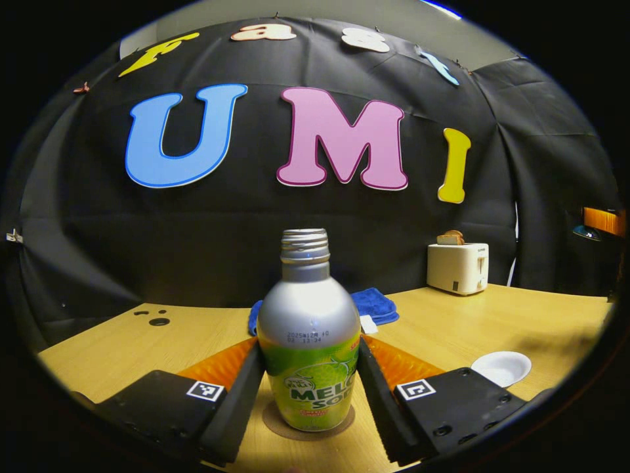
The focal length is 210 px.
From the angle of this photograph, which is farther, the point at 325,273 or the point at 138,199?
the point at 138,199

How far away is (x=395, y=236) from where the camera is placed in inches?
18.61

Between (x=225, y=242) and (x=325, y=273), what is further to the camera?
(x=225, y=242)

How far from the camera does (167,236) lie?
0.364 metres

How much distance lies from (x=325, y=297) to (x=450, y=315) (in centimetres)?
35.6

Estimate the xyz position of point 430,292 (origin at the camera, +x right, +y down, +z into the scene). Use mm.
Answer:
(303, 162, 471)

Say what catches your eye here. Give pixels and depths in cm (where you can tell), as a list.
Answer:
- wooden table (468,322): 26.1 cm
- folded blue cloth (373,305): 38.1 cm
- white teacup (502,366)
- white toaster (458,266): 40.9 cm
- round brown coaster (277,427)
- water bottle (308,309)

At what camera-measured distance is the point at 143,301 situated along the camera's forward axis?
36.6cm

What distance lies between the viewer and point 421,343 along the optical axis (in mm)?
232

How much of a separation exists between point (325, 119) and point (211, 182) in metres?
0.282

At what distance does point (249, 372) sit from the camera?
0.256 feet

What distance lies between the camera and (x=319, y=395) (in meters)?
0.083

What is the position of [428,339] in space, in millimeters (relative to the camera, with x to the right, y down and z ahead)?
(165, 168, 237)

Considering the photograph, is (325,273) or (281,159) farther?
(281,159)

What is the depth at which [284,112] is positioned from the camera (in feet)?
1.227

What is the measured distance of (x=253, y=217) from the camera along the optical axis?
0.396 meters

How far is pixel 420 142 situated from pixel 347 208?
30.8 centimetres

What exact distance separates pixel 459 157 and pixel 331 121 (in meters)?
0.415
